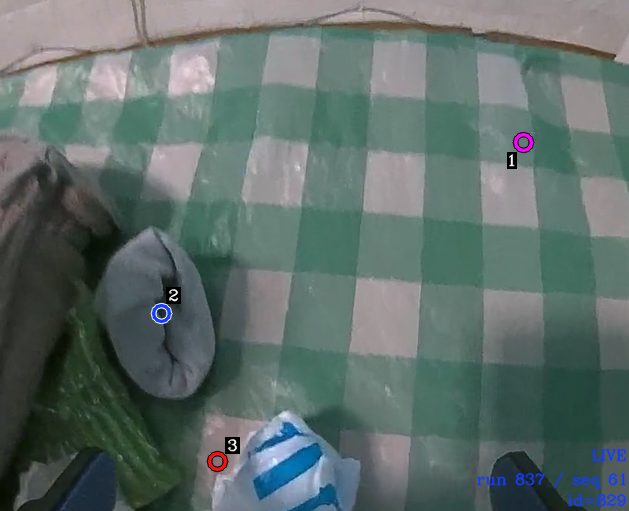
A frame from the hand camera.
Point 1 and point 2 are 0.198 meters apart.
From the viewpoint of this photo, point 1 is 0.227 meters away.
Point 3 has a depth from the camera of 0.177 meters.
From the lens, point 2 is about 0.172 meters away.
